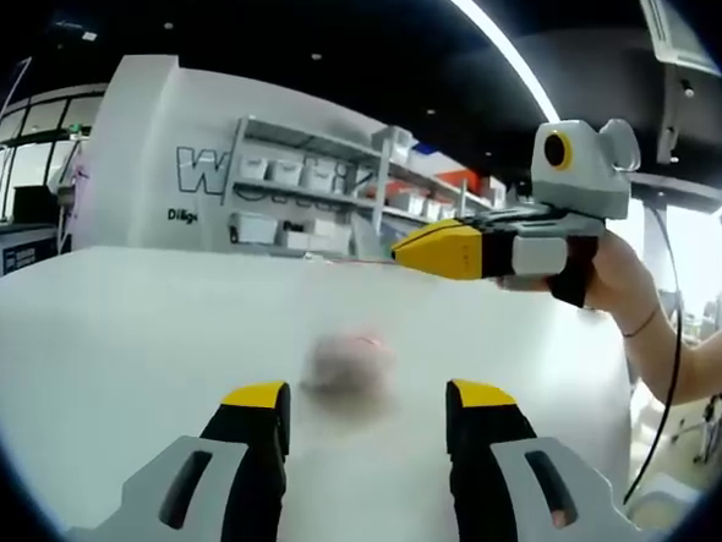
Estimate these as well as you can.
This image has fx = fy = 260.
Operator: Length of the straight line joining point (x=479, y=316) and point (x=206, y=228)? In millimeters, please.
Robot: 2578
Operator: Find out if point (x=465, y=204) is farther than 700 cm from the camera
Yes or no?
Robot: No.
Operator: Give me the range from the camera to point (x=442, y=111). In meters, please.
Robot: 3.208
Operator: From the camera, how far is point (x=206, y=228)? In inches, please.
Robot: 89.4
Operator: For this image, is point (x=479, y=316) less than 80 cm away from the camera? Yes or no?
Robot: Yes.
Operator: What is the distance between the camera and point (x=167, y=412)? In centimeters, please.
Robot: 12.5
